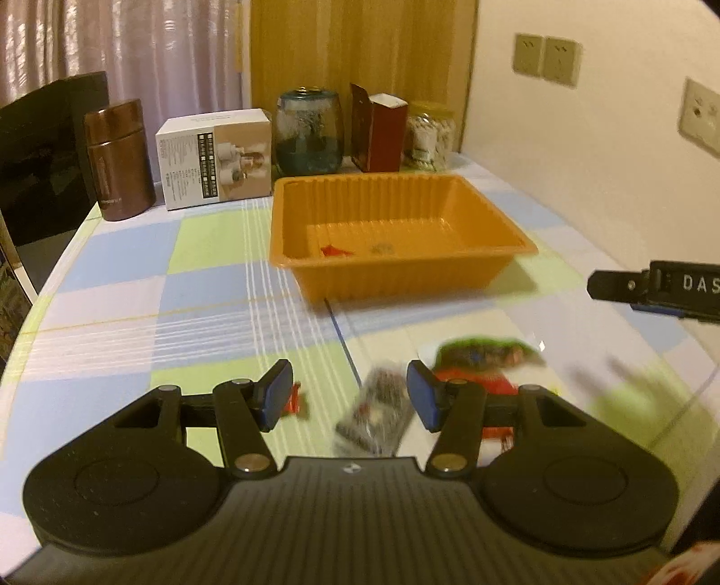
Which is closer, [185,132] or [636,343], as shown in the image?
[636,343]

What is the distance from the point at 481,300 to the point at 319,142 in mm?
376

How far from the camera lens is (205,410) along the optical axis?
3.42 inches

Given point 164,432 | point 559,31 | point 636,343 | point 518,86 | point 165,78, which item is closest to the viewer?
point 164,432

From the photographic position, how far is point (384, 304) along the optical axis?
0.336m

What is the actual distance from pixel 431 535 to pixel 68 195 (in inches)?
35.56

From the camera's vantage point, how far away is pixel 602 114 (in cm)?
37.9

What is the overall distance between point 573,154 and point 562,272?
0.814 ft

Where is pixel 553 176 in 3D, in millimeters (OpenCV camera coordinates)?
(379, -202, 525)

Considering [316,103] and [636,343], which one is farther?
[316,103]

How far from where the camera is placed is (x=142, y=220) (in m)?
0.462

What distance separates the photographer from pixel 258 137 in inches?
18.45

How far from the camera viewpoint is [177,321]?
30.1cm

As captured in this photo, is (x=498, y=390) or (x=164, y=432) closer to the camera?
(x=164, y=432)

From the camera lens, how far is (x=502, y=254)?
0.303 meters

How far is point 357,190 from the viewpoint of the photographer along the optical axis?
44.7 centimetres

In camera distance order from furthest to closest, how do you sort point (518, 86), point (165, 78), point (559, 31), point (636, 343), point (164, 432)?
point (165, 78), point (518, 86), point (559, 31), point (636, 343), point (164, 432)

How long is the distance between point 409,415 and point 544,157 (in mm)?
563

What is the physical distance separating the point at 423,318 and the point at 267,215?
0.285 meters

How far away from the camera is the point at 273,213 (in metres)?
0.351

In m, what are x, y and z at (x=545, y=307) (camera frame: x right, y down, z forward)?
(0.221, 0.026, 0.337)

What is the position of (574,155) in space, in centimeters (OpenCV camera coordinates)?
(39.3, -22.7, 46.5)

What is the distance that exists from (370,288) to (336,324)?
4.9 centimetres
